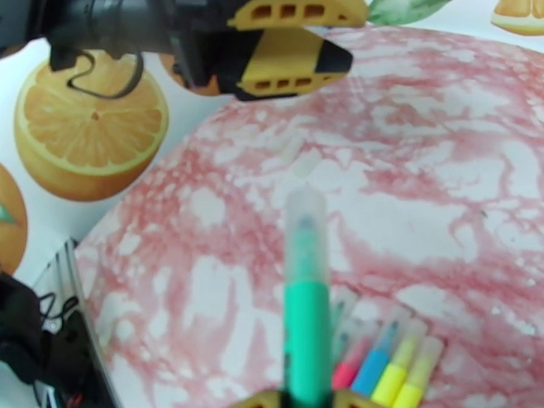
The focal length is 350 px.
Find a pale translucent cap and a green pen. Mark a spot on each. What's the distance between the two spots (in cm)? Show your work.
Pale translucent cap: at (430, 350), depth ≈ 20.8 cm
Green pen: at (308, 369), depth ≈ 8.4 cm
Difference across the image ≈ 8.7 cm
Depth difference = 20.8 − 8.4 = 12.4 cm
Straight-line distance = √(difference across the image² + depth difference²) = √(8.7² + 12.4²) = 15.1 cm
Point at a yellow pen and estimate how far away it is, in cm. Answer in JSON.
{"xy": [409, 397], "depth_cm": 19.4}
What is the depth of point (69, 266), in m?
0.464
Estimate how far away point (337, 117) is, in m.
0.416
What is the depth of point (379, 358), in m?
0.217
